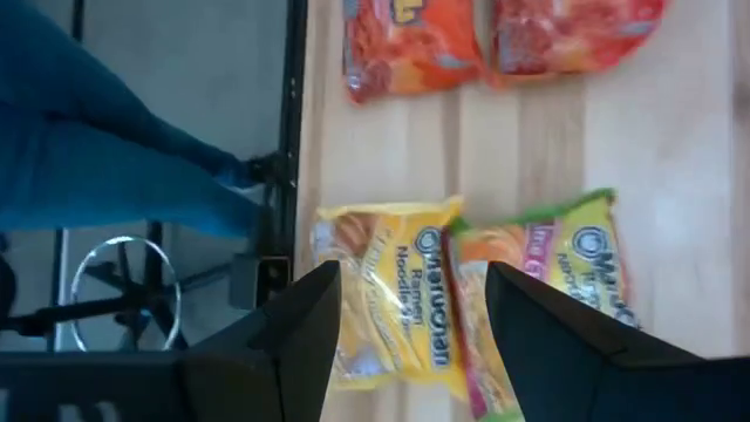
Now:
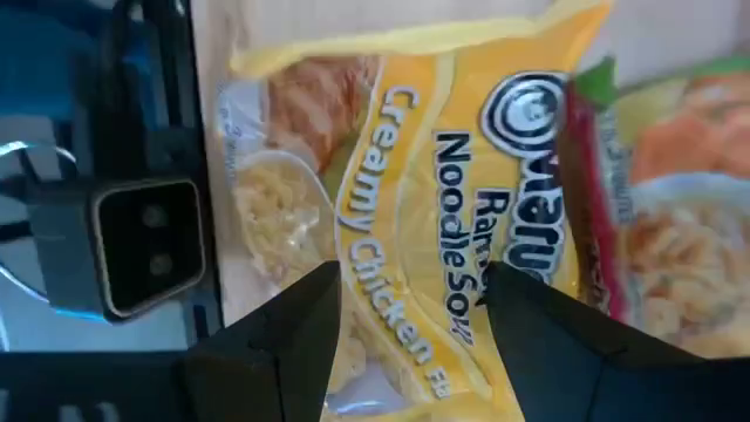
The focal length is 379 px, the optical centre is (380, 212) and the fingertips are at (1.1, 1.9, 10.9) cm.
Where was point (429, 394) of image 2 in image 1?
[393, 366]
